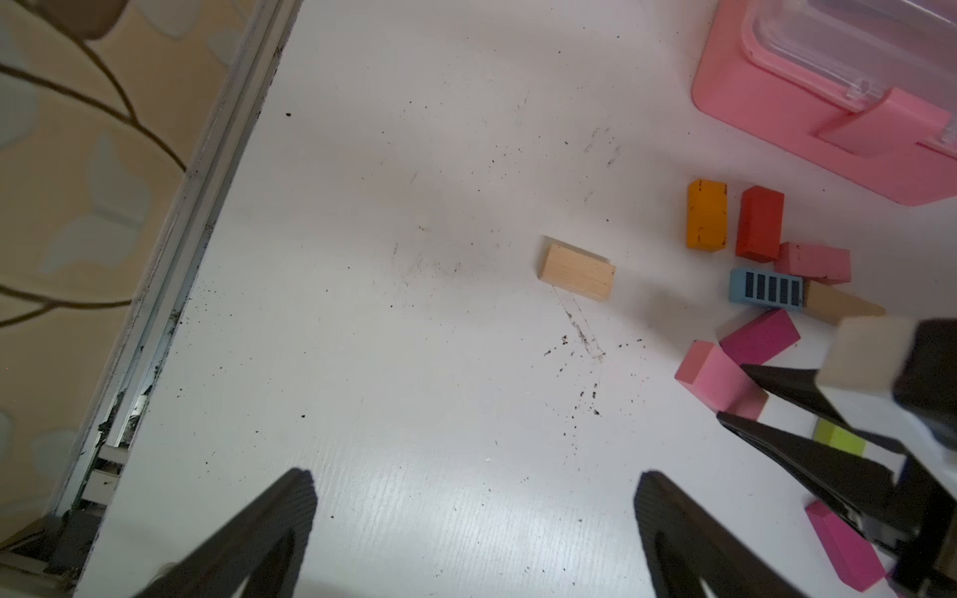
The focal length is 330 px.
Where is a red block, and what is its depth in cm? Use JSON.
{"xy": [762, 202], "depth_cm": 29.9}
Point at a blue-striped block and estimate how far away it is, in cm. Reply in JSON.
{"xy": [759, 287], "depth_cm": 28.9}
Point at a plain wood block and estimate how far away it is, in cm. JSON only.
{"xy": [573, 270], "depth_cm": 27.8}
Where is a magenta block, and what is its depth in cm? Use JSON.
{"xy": [769, 333], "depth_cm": 28.3}
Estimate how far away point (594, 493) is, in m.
0.27
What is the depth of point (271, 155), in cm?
28.7
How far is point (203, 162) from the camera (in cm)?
31.3
